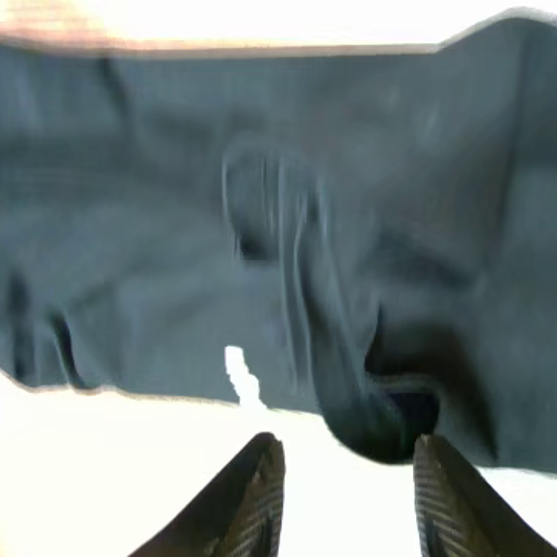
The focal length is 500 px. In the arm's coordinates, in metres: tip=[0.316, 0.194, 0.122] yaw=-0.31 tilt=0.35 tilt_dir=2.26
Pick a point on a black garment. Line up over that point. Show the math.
Black garment: pixel (500, 232)
Spot straight below the gripper: (432, 296)
Error right in the image ≈ 0.024 m
Error up in the image ≈ 0.027 m
Image right, in the arm's axes = (cos(yaw), sin(yaw)) = (cos(-0.31), sin(-0.31)) = (0.952, -0.305)
Image up, in the arm's axes = (-sin(yaw), cos(yaw)) = (0.305, 0.952)
Move = error right × image right + error up × image up = 0.024 × (0.952, -0.305) + 0.027 × (0.305, 0.952) = (0.031, 0.018) m
Goal = tip + move = (0.316, 0.194) + (0.031, 0.018) = (0.347, 0.212) m
Length of the move = √(0.031² + 0.018²) = 0.036 m
Lined up before moving (within 0.02 m)? 0.036 ≥ 0.02, so no
